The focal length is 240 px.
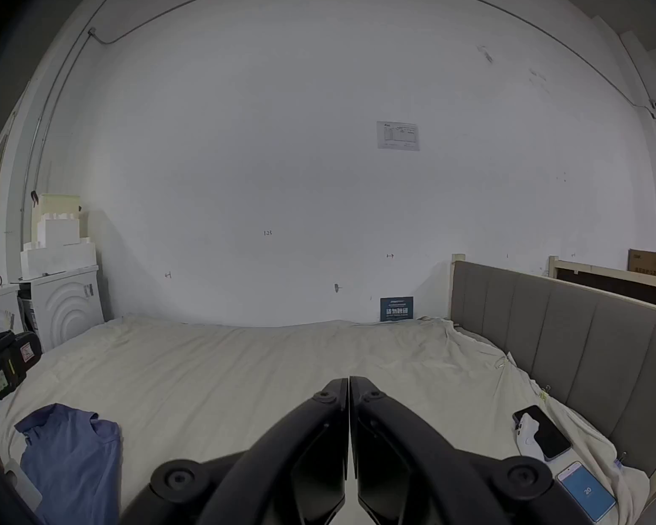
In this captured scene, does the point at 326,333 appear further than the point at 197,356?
Yes

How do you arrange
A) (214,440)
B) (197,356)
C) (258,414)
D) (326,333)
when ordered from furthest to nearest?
1. (326,333)
2. (197,356)
3. (258,414)
4. (214,440)

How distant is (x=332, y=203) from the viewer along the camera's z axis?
1154 millimetres

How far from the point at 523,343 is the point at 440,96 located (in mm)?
1329

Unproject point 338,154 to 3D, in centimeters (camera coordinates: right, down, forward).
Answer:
(4.3, -54.2, 113.2)

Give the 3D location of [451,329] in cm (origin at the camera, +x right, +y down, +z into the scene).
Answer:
(50.0, 27.4, 86.6)

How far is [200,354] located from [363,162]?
44.12 inches

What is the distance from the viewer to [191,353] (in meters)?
0.797

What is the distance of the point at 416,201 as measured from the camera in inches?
44.82

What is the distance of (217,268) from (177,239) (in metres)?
0.307

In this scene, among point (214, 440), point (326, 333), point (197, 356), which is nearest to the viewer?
point (214, 440)

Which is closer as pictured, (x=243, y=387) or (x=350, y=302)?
(x=243, y=387)

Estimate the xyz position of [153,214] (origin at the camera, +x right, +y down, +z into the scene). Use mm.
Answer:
(-1049, -293, 1189)

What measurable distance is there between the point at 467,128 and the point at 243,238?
137.9cm

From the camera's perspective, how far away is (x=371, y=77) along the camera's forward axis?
107.7 centimetres

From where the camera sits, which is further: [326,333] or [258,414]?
[326,333]

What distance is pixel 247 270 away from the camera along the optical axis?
1.196 m

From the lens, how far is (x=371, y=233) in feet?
3.808

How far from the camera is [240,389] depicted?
596 millimetres

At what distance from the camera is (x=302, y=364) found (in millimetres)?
747

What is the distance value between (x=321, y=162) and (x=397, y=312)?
85.6cm

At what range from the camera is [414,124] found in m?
1.098

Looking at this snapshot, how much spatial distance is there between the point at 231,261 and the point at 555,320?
4.378 feet
